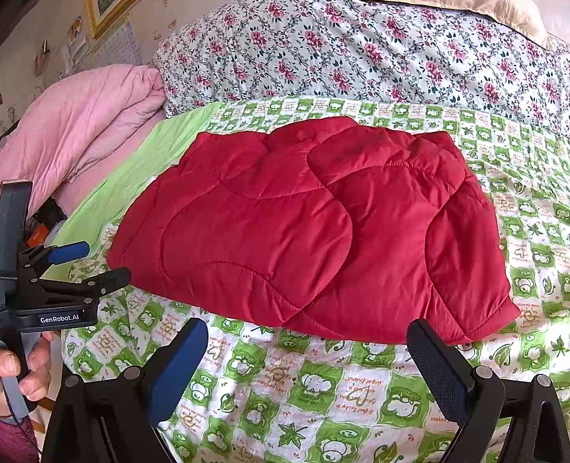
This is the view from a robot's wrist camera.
Prompt: Distance from camera to the point at (x=331, y=161): does it exceed 13 cm? Yes or no?
Response: Yes.

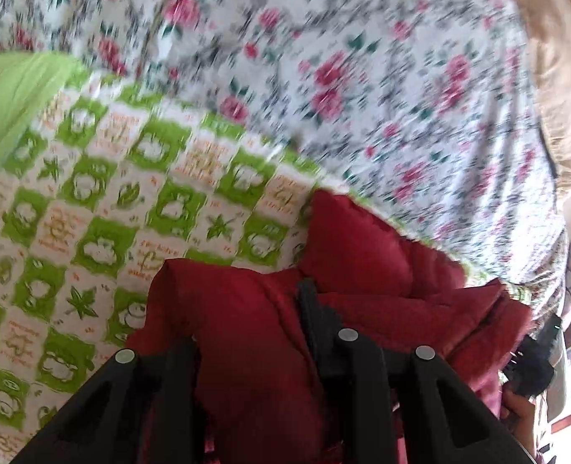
Prompt: Distance from camera to the point at (x=398, y=165): does it exceed 40 cm? Yes or no?
Response: No.

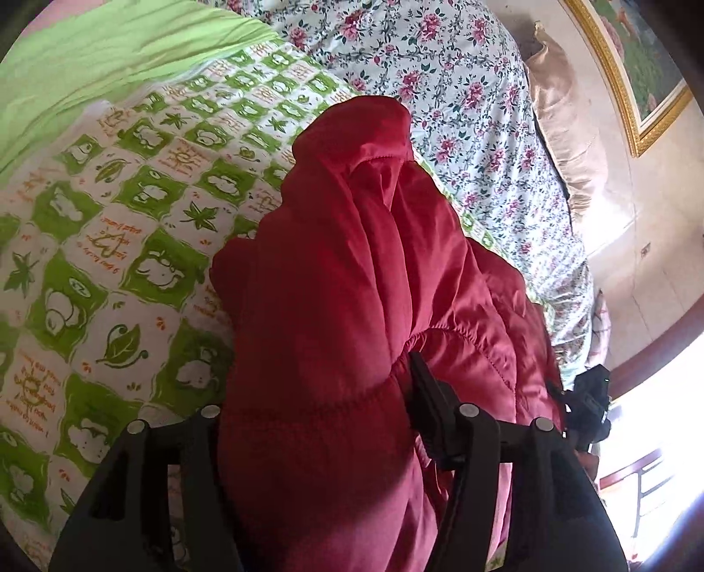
Prompt: Distance from camera to the point at (x=160, y=94): does it exceed 37 cm? Yes or no?
Response: No.

